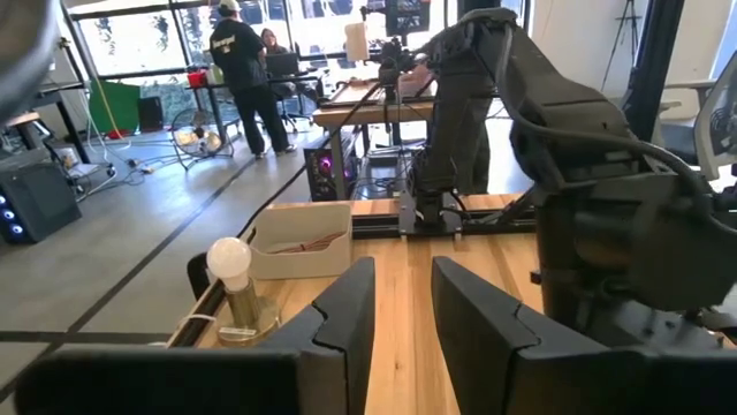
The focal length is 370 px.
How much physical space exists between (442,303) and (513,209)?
0.677 metres

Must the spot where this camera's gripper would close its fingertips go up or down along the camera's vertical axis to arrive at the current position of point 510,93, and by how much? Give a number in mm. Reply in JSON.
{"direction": "up", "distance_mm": 119}

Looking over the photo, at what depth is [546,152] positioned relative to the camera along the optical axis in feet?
0.874

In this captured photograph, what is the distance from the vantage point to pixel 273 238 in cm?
77.8

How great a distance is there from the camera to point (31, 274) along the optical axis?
242.4 centimetres

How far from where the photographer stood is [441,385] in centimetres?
44.9

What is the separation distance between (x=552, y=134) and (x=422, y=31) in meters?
3.174

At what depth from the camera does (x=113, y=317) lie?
77.16 inches

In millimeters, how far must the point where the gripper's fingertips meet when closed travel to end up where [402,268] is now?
568

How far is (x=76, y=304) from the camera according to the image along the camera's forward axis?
2.095 m

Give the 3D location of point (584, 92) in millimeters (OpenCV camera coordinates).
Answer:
(167, -92, 290)

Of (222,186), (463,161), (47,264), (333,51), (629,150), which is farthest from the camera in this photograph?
(333,51)

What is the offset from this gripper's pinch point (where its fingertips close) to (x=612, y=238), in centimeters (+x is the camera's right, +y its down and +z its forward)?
(13.2, -0.3, 10.9)

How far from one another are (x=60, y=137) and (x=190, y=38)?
6.050 ft

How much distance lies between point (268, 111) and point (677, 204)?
4.002 meters

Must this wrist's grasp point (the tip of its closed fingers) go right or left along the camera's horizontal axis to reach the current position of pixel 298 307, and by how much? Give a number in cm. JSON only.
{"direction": "left", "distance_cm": 12.6}

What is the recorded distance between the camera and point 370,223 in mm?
804

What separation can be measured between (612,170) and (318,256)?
0.476 metres

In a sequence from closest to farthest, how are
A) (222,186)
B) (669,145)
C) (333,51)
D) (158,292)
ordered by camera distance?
(669,145), (158,292), (222,186), (333,51)

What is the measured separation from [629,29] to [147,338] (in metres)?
5.601

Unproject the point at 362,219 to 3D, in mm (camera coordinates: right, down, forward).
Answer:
(-19, 19, 817)

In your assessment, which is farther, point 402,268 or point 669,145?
point 669,145

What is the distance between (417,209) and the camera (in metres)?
0.758

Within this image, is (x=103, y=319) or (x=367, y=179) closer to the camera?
(x=103, y=319)

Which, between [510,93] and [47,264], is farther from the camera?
[47,264]

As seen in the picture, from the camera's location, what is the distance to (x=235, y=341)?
52.7cm

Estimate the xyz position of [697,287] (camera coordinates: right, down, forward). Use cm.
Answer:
(18.1, 4.3, 20.5)
